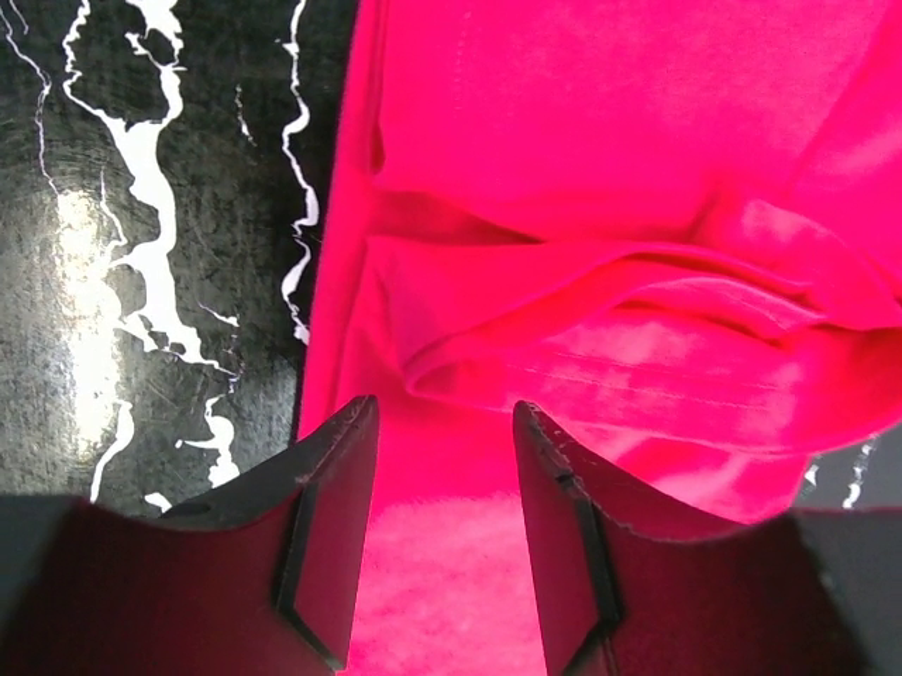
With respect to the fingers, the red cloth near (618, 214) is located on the right.
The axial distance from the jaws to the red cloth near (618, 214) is 5.0 centimeters.
